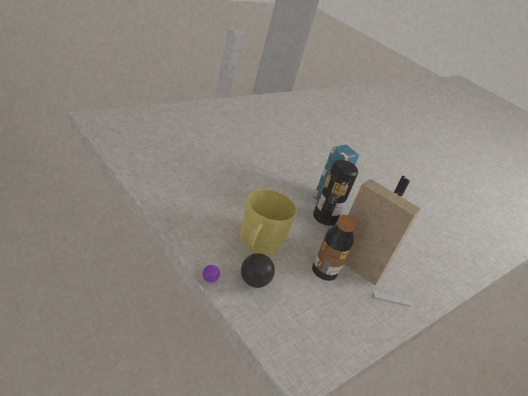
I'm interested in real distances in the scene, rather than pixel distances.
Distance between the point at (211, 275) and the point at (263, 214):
20 cm
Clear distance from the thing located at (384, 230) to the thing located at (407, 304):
2 cm
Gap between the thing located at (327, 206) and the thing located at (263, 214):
10 cm
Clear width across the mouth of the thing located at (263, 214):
9 cm
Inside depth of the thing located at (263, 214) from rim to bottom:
8 cm
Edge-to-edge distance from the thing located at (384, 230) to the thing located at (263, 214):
9 cm
